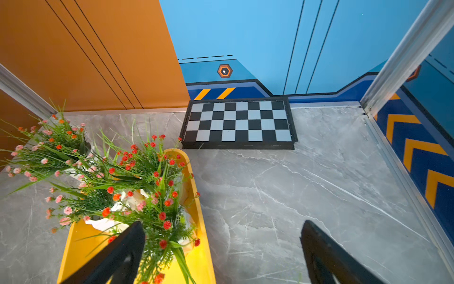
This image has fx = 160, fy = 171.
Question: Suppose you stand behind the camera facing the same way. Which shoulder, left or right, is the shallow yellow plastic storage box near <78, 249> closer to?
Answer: Left

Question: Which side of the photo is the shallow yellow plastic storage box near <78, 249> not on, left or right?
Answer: Right

